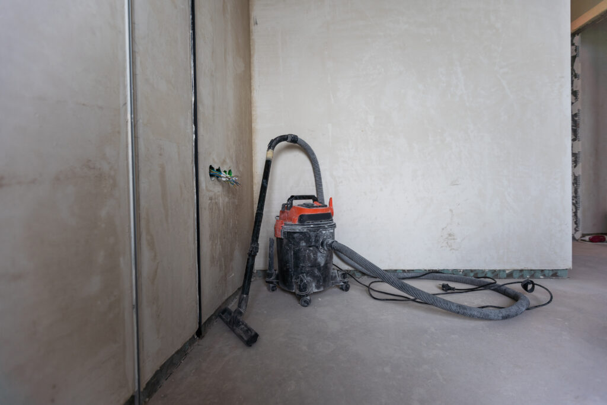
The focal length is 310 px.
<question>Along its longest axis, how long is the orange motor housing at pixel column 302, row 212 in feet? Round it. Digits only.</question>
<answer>1</answer>
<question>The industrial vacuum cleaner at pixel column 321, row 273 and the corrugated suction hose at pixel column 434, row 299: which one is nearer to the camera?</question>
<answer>corrugated suction hose</answer>
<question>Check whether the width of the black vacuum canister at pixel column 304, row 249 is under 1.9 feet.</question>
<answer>yes</answer>
